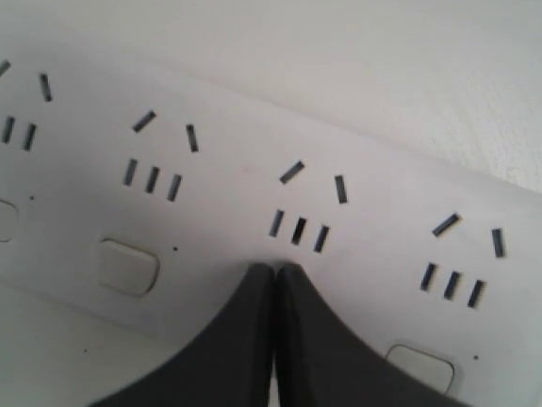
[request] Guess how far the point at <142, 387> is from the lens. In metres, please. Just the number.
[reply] 0.063
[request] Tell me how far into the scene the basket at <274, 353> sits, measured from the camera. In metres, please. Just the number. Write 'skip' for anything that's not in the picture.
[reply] skip
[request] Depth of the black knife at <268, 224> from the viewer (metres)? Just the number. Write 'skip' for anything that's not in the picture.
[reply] skip
